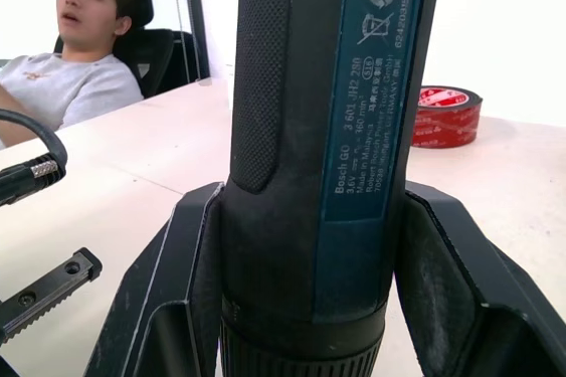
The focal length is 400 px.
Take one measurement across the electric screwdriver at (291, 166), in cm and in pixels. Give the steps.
Actual span ≈ 3.3 cm
Opposite edges: (230, 162), (404, 176)
Apparent span = √((404 - 230)² + (176 - 162)²) = 175 px
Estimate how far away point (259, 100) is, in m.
0.068
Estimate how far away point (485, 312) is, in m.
0.057
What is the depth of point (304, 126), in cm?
6.6
